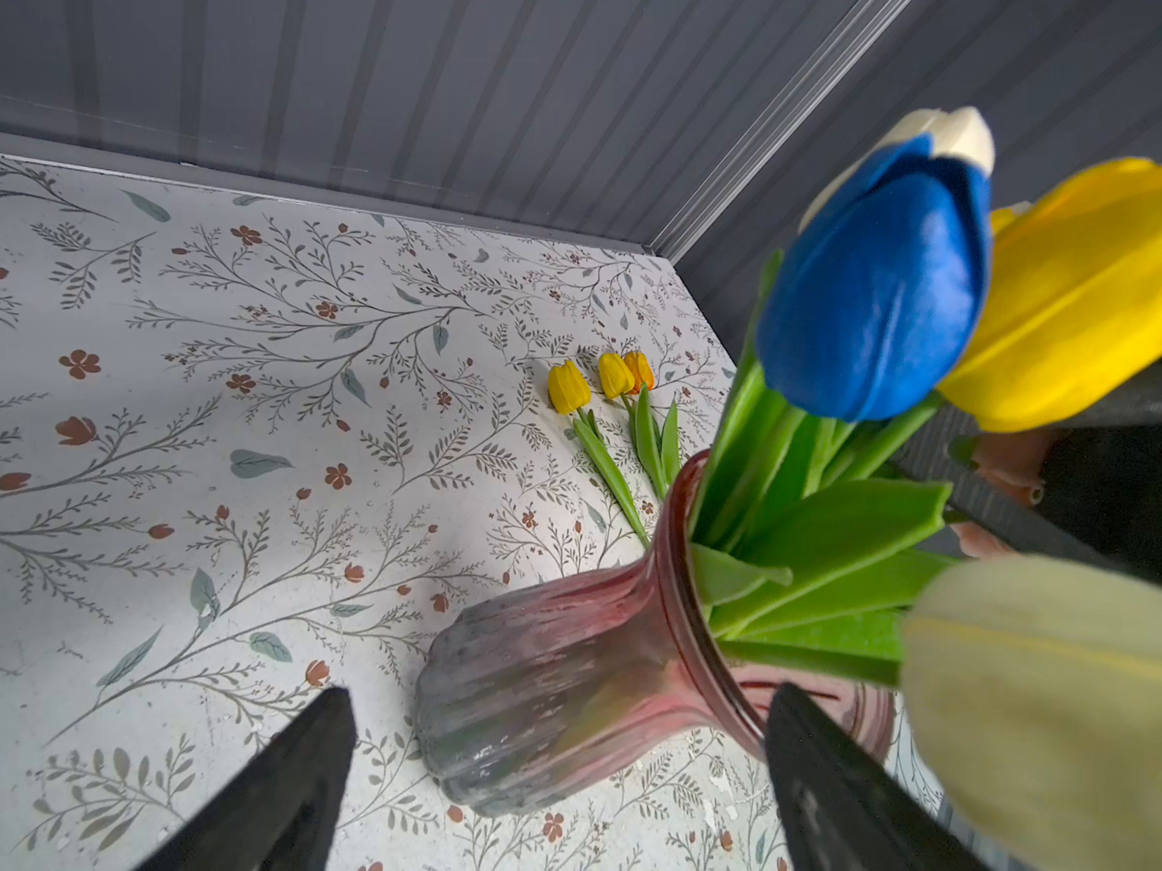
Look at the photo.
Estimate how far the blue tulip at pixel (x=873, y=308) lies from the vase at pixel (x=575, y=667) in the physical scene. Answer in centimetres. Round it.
16 cm
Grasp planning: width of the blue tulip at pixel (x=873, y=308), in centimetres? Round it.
3 cm
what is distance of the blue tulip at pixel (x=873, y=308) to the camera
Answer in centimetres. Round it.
7 cm
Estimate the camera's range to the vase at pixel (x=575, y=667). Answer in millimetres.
193 mm
